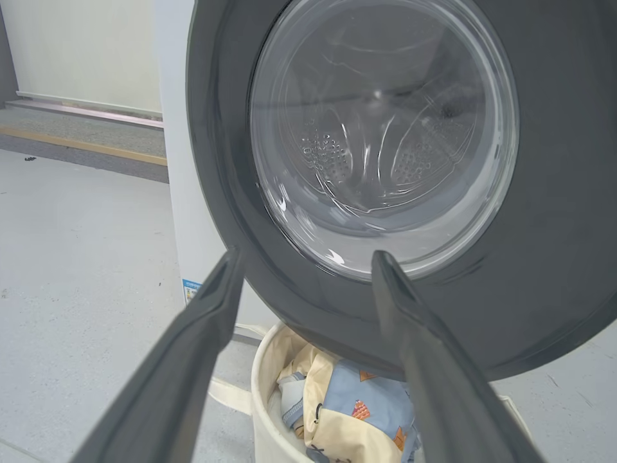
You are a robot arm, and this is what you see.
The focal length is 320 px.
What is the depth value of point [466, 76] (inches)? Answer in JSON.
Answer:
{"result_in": 14.1}
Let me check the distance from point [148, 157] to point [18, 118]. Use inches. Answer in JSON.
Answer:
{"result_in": 30.4}
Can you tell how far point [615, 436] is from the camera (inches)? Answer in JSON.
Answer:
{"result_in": 23.0}
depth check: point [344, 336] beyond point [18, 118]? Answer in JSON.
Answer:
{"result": false}
